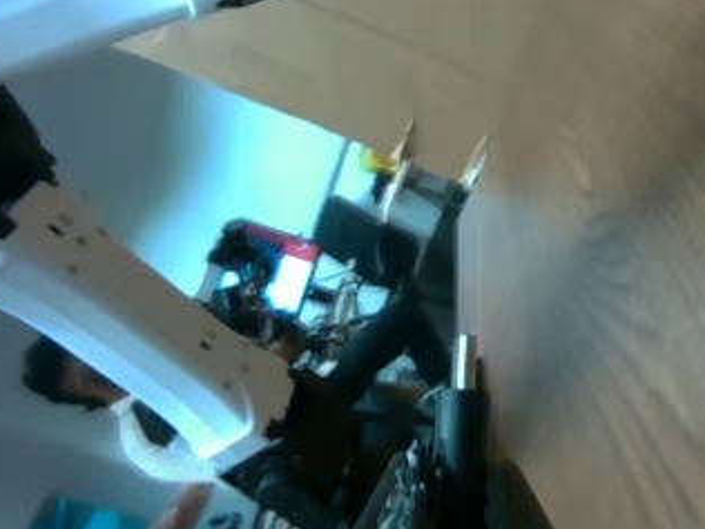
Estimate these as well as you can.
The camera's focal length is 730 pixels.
| depth reading for pixel 81,344 | 44.7 centimeters |
| real distance pixel 674,233 to pixel 237,387 | 27.9 centimeters |
| pixel 277,483 to pixel 659,527 depth separation | 19.8 centimeters |
